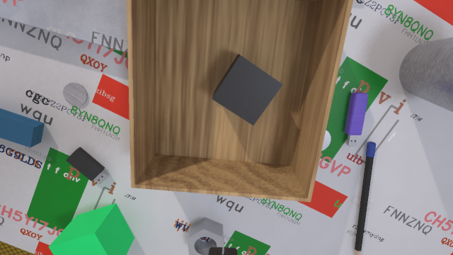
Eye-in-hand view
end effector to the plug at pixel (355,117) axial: 5.7 in
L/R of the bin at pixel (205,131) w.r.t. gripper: left
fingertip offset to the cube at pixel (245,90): right: 0.6 in, up: 2.2 in, forward: 4.4 in
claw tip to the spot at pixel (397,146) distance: 9.3 in
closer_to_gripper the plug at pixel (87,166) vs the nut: the nut
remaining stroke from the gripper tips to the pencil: 5.8 in
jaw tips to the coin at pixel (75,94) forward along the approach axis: 6.0 in
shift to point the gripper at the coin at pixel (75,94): left: 5.8 in, up: 1.8 in
